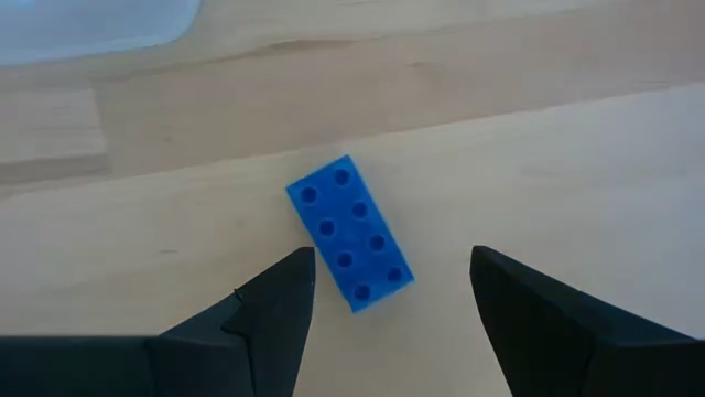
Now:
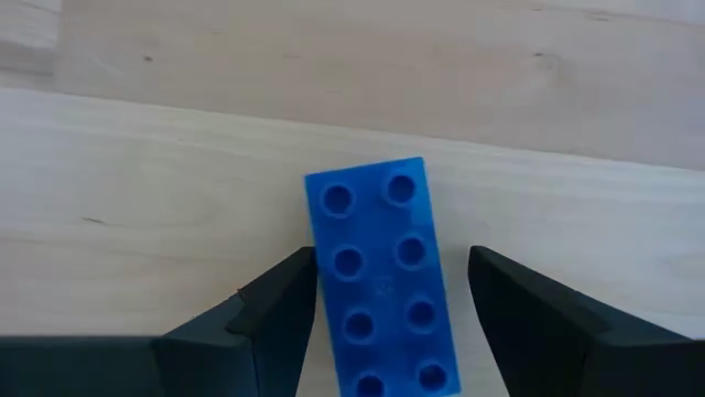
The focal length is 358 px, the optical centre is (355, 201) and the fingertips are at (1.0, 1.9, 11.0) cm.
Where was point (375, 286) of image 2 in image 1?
[345, 236]
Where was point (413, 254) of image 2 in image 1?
[361, 210]
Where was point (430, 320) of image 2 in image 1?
[383, 244]
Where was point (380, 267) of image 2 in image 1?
[345, 225]
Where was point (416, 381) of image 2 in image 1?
[386, 279]
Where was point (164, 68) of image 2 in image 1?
[177, 143]
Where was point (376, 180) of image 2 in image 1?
[326, 176]
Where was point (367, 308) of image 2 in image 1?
[345, 249]
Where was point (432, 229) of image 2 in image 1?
[368, 194]
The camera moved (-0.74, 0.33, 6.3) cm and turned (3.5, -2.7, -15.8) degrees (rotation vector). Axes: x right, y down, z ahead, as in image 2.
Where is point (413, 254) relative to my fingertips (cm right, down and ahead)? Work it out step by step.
In image 1: (361, 210)
Lens distortion: small
With the camera's turn undone = (361, 210) rotated by (-3.5, 2.7, 15.8) degrees = (372, 235)
Disparity in x = 372 - 413 = -41 px
Pixels from centre = 372 - 355 = 17 px
Depth = (focal length * move right - pixels from centre * move ahead) / disparity = (358 * (-0.74) - 17 * 6.3) / (-41) = (-264.92 - 107.1) / (-41) = -372.02 / (-41) = 9.1 cm
Right of the camera = (x - centre x) * depth / focal length = (413 - 355) * 9.1 / 358 = 1.5 cm
Down from the camera = (y - centre y) * depth / focal length = (254 - 201) * 9.1 / 358 = 1.3 cm
From the fingertips = (right, down, depth) - fingertips = (1.5, 1.3, 9.1) - (1.0, 1.9, 11.0) = (0.5, -0.6, -1.9) cm
Would the fingertips close on that exact spot? maybe
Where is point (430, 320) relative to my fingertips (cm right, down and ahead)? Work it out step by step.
In image 1: (383, 244)
Lens distortion: small
With the camera's turn undone = (383, 244) rotated by (-3.5, 2.7, 15.8) degrees = (384, 275)
Disparity in x = 384 - 430 = -46 px
Pixels from centre = 384 - 355 = 29 px
Depth = (focal length * move right - pixels from centre * move ahead) / disparity = (358 * (-0.74) - 29 * 6.3) / (-46) = (-264.92 - 182.7) / (-46) = -447.62 / (-46) = 9.7 cm
Right of the camera = (x - centre x) * depth / focal length = (430 - 355) * 9.7 / 358 = 2.0 cm
Down from the camera = (y - centre y) * depth / focal length = (320 - 201) * 9.7 / 358 = 3.2 cm
From the fingertips = (right, down, depth) - fingertips = (2.0, 3.2, 9.7) - (1.0, 1.9, 11.0) = (1.0, 1.3, -1.3) cm
Would the fingertips close on that exact spot? yes
